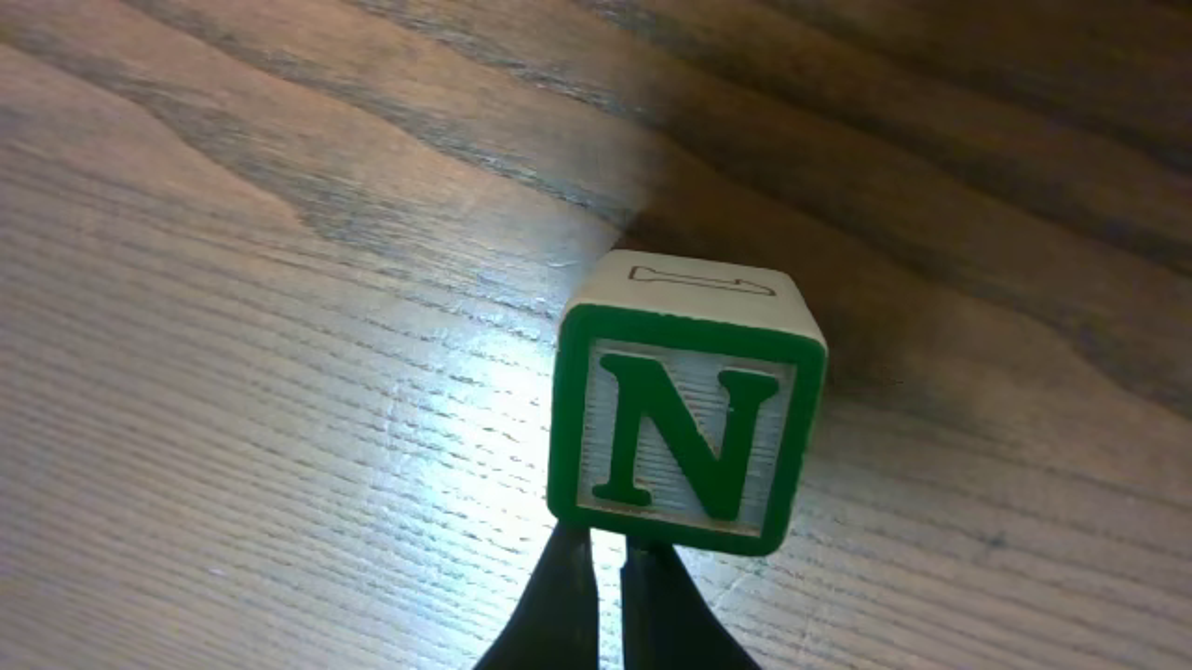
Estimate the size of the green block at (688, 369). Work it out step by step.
Real size ≈ 3.9 cm
Opposite edges: (660, 541), (707, 262)
Size in pixels = √((707 - 660)² + (541 - 262)²) = 283 px
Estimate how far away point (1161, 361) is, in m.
0.09
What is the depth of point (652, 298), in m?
0.07
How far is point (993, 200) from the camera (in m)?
0.08
